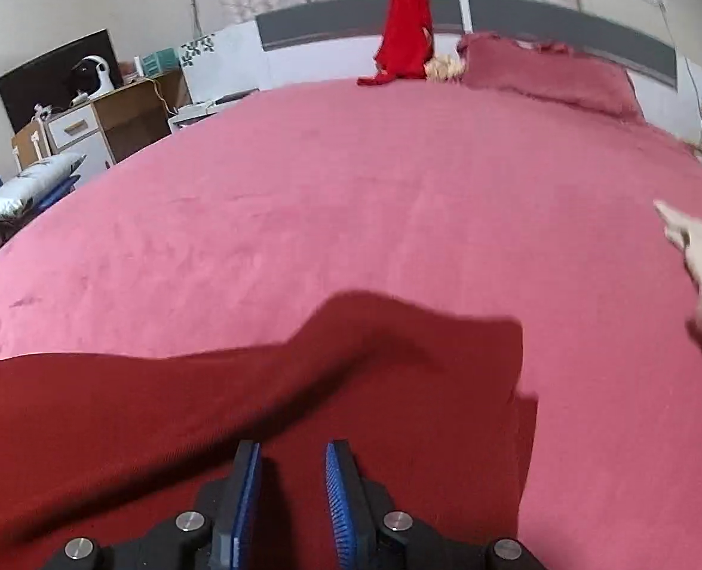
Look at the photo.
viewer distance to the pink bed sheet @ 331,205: 33 cm
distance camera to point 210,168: 50 cm
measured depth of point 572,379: 16 cm
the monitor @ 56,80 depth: 127 cm
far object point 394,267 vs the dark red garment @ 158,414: Point 394,267
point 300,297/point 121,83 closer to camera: Point 300,297
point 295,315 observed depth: 21 cm
